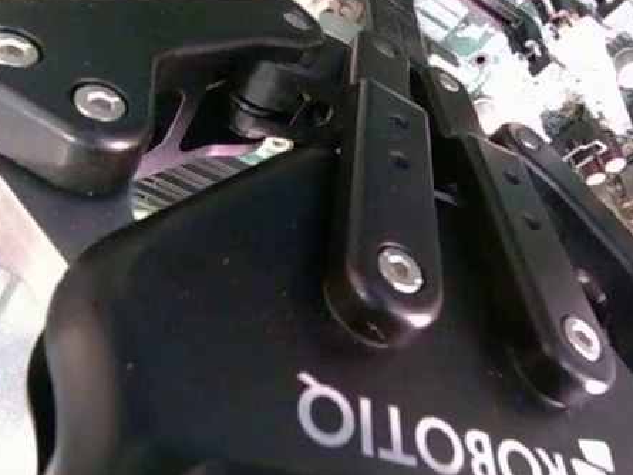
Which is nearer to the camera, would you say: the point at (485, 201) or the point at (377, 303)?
The nearer one is the point at (377, 303).
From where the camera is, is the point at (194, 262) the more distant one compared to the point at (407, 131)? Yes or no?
No.
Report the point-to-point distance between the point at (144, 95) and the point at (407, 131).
It's about 0.046 m.
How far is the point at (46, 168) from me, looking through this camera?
Looks like 0.081 m.
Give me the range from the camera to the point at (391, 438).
0.067 m, roughly.
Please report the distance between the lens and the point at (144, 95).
I'd estimate 0.086 m.
